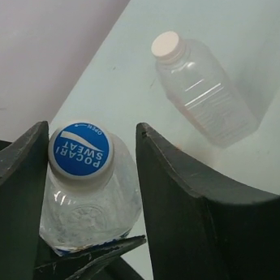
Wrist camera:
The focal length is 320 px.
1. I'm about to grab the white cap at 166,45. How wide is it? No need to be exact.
4 cm or so.
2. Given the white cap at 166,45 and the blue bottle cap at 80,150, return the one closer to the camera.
It's the blue bottle cap.
